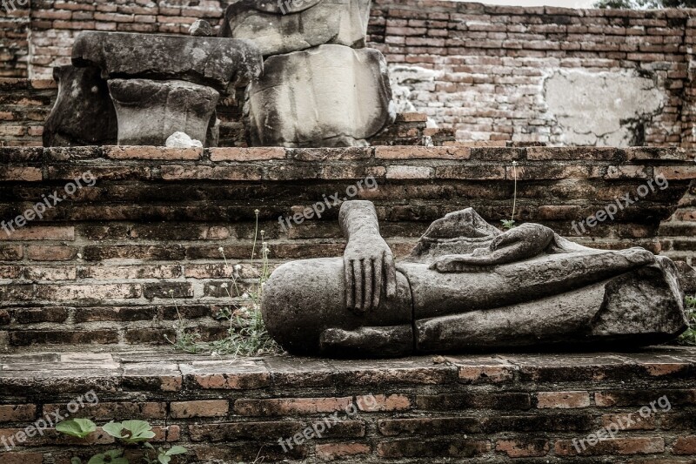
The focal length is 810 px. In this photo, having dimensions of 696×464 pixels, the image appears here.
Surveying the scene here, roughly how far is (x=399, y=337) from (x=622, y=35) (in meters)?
6.54

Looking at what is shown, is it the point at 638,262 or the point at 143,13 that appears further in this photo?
the point at 143,13

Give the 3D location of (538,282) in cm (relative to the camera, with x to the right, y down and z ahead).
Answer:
(69, 18, 293)

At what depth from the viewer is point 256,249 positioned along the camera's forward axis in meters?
3.73

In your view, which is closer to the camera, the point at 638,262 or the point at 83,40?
the point at 638,262

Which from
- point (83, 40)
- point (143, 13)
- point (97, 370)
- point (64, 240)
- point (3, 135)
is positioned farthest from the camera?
point (143, 13)

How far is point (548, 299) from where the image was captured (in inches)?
116

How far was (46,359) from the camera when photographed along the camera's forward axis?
296 cm

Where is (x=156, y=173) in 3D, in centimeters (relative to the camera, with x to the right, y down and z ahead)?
(-85, -26, 359)

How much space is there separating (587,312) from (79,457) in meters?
1.78

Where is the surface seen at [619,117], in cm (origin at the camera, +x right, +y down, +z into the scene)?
(279, -117, 830)

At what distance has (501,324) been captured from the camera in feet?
9.56

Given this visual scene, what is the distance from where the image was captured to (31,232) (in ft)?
11.7

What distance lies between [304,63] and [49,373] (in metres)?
2.97

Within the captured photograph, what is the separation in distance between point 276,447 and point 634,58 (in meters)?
7.11

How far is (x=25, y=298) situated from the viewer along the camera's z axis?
3.44m

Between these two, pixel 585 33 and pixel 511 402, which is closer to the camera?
pixel 511 402

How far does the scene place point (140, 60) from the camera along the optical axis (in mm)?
4199

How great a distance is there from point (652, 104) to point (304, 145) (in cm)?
488

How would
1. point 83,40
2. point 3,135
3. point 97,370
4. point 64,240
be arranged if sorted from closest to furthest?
1. point 97,370
2. point 64,240
3. point 83,40
4. point 3,135

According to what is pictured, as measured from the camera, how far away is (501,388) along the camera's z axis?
2648mm

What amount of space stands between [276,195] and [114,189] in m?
0.72

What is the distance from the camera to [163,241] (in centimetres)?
365
